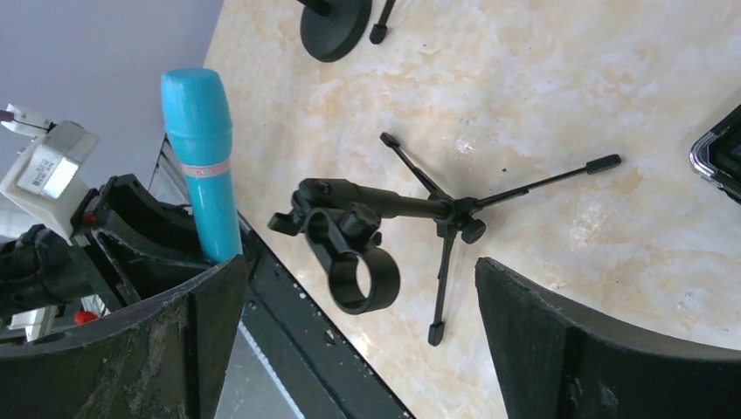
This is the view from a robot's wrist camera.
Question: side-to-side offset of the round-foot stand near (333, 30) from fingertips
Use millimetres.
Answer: Left by 39 millimetres

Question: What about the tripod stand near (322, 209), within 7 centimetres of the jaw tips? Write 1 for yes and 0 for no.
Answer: 1

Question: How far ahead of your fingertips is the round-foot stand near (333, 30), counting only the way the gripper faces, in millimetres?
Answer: About 370 millimetres

